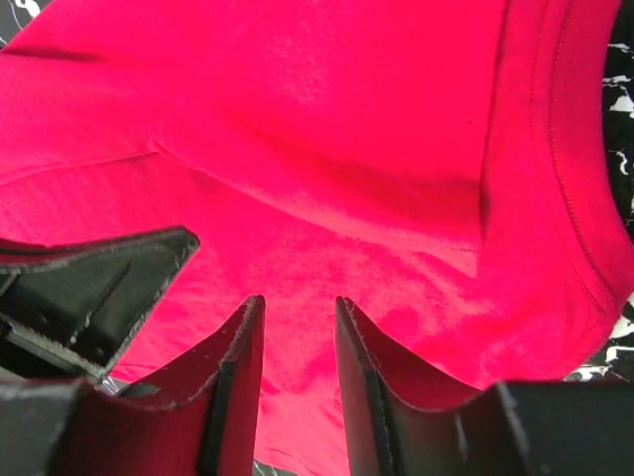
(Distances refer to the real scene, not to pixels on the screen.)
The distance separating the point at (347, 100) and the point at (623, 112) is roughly 0.10 m.
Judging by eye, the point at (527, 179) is 0.18 m from the camera.
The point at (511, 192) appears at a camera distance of 0.19 m.
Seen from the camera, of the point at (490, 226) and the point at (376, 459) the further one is the point at (490, 226).
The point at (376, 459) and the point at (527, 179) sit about 0.15 m from each other.
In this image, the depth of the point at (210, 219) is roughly 0.28 m.
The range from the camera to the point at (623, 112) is 0.16 m.
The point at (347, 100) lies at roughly 0.20 m from the camera.
